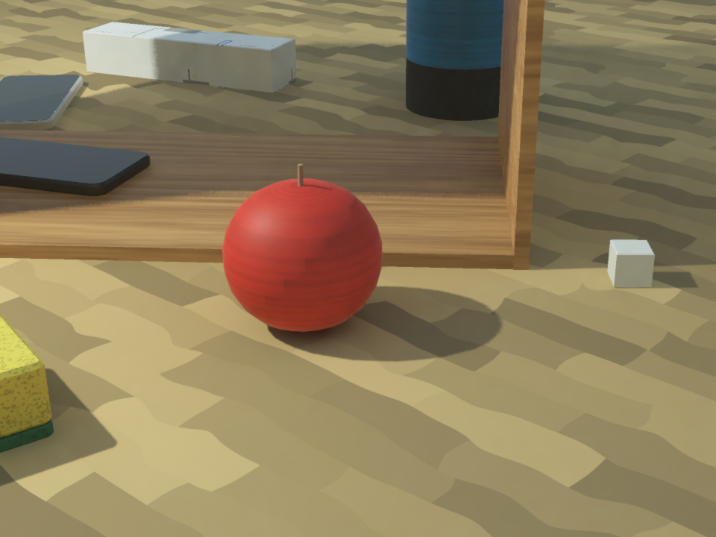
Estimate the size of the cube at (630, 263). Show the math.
Actual size ~ 2.5 cm
Endpoints: (630, 240), (630, 287)
Apparent size = 287 - 240 = 47 px
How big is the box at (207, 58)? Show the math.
Actual size ~ 19.5 cm
Endpoints: (84, 47), (295, 67)
Apparent size = sqrt((295 - 84)**2 + (67 - 47)**2) = 212 px
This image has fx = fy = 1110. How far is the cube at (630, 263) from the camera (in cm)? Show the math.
Depth = focal length * actual size / apparent size = 1110 * 2.5 / 47 = 59.0 cm
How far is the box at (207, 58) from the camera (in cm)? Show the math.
Depth = focal length * actual size / apparent size = 1110 * 19.5 / 212 = 102.1 cm
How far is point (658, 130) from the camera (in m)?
0.828
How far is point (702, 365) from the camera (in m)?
0.501
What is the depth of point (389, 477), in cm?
42.4
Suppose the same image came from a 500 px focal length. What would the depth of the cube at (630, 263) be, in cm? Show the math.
Depth = focal length * actual size / apparent size = 500 * 2.5 / 47 = 26.6 cm
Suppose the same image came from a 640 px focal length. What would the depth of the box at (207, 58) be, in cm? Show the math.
Depth = focal length * actual size / apparent size = 640 * 19.5 / 212 = 58.9 cm
